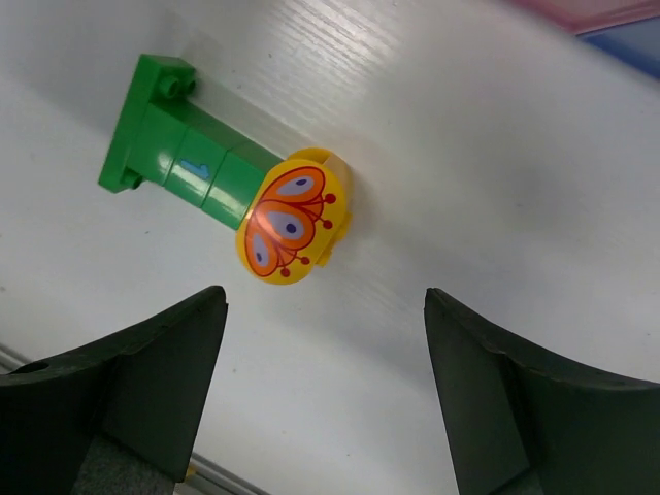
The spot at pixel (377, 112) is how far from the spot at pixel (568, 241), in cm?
11.2
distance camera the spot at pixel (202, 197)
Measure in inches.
7.0
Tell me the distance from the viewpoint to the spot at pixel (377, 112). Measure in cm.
18.5
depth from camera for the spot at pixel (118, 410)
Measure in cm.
8.0
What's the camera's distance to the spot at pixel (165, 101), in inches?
6.9
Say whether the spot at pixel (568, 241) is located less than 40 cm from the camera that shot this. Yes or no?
yes
